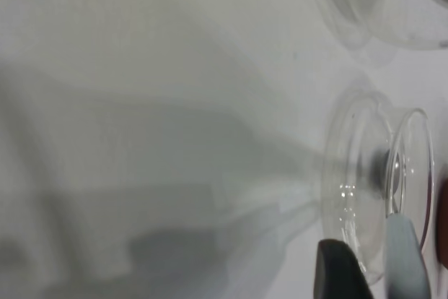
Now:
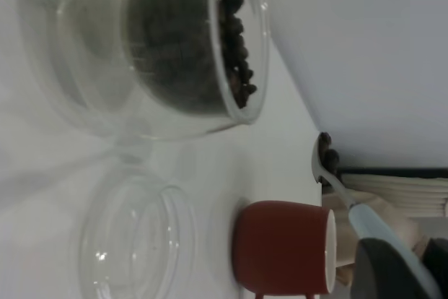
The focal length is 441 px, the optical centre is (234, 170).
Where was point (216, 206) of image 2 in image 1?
[425, 162]
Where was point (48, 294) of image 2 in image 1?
[294, 213]
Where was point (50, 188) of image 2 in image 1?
[301, 87]
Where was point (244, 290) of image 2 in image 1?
[442, 271]
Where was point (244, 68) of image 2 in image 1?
out of view
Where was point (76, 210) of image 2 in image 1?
[320, 122]
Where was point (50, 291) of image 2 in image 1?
[295, 209]
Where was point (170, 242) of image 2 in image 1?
[389, 190]
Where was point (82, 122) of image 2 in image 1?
[330, 17]
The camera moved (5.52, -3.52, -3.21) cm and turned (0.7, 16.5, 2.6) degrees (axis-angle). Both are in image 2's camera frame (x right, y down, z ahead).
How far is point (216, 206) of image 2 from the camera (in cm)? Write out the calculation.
In image 1: (425, 162)
Lens distortion: small
Corrected for the turn = (425, 162) rotated by (-0.7, -16.5, -2.6) degrees = (287, 163)
Parallax in x = 287 - 216 = 71 px
Pixels from centre = 287 - 234 = 53 px
Depth = (focal length * move right - pixels from centre * move ahead) / parallax = (441 * 5.52 - 53 * (-3.21)) / 71 = (2434.32 - (-170.13)) / 71 = 2604.45 / 71 = 36.7 cm
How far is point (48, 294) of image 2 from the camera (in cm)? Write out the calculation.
In image 1: (294, 213)
Lens distortion: small
Corrected for the turn = (294, 213) rotated by (-0.7, -16.5, -2.6) degrees = (168, 219)
Parallax in x = 168 - 48 = 120 px
Pixels from centre = 168 - 234 = -66 px
Depth = (focal length * move right - pixels from centre * move ahead) / parallax = (441 * 5.52 - (-66) * (-3.21)) / 120 = (2434.32 - 211.86) / 120 = 2222.46 / 120 = 18.5 cm
